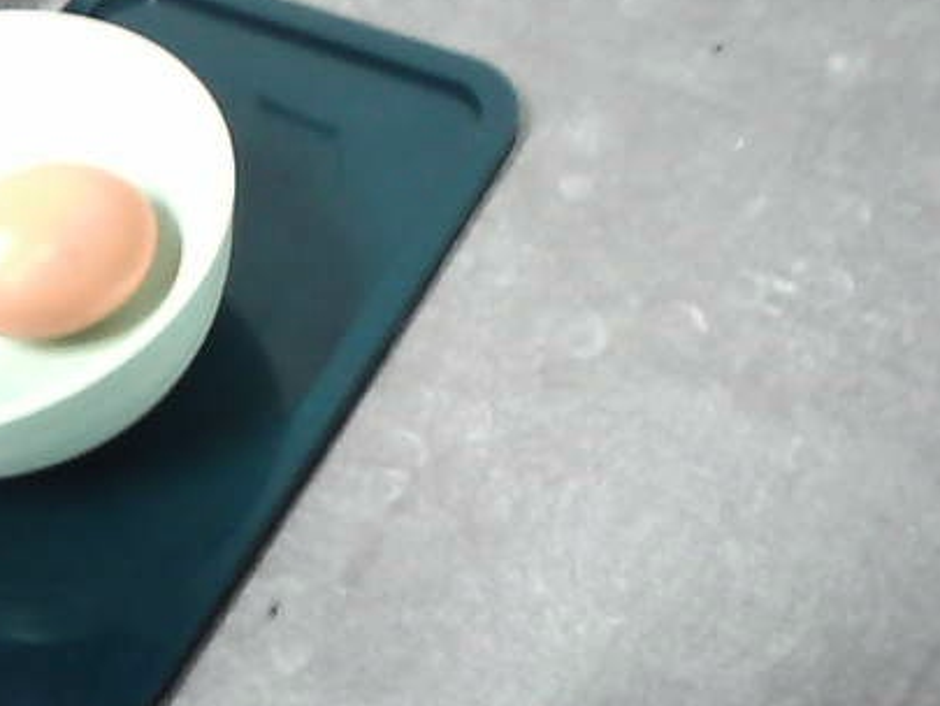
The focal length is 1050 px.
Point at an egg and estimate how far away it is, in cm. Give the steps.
Pixel: (49, 249)
Edges: (46, 166), (46, 337)
Span in pixels = 337 - 166 = 171 px
Real span ≈ 4.6 cm
Depth = focal length * real span / span in pixels = 1050 * 4.6 / 171 = 28.2 cm
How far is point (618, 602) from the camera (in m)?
0.257
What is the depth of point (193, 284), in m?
0.232
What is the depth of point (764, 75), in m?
0.337
